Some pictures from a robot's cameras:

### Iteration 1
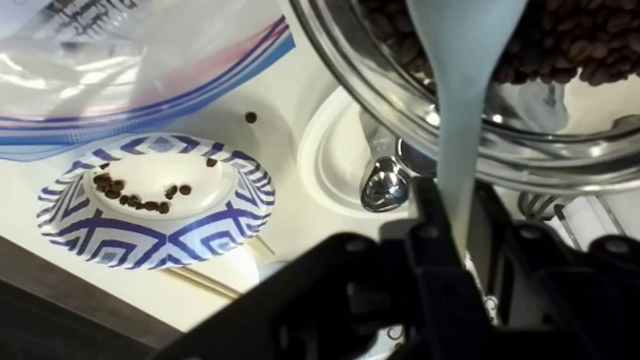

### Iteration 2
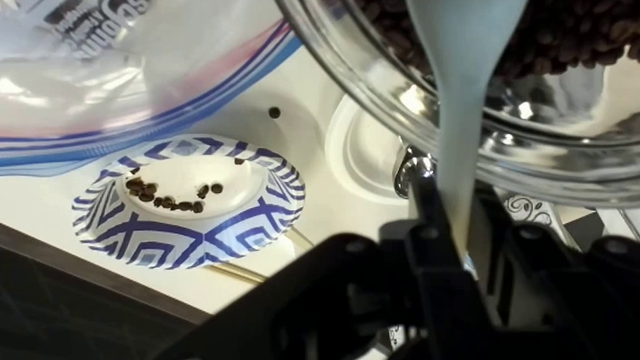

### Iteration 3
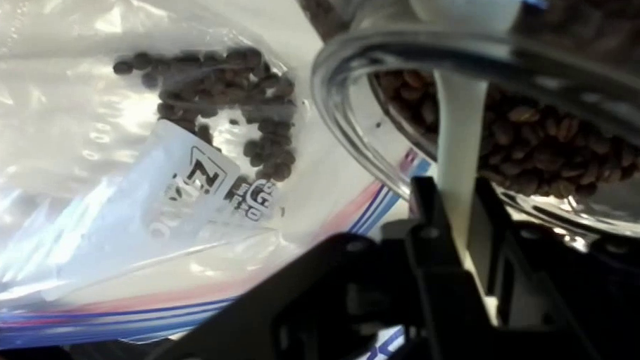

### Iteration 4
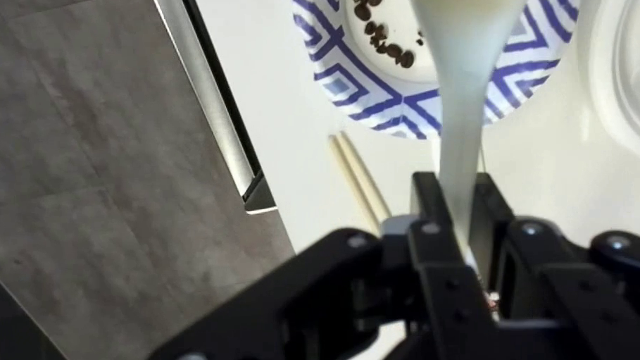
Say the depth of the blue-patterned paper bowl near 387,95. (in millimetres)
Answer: 303
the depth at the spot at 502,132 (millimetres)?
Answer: 341
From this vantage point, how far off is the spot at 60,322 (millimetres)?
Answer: 1860
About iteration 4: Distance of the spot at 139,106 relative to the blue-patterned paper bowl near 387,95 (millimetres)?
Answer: 1158
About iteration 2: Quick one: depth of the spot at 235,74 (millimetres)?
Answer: 226
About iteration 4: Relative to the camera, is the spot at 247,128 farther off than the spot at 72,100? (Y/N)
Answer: N
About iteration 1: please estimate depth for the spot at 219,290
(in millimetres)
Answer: 555
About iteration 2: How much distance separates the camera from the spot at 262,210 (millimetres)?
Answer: 405
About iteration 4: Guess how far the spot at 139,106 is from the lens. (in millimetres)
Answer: 1341
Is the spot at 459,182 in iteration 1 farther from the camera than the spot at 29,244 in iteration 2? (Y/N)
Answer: N
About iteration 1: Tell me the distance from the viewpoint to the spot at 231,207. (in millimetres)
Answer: 409
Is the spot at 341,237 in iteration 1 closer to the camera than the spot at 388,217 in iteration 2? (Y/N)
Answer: Y
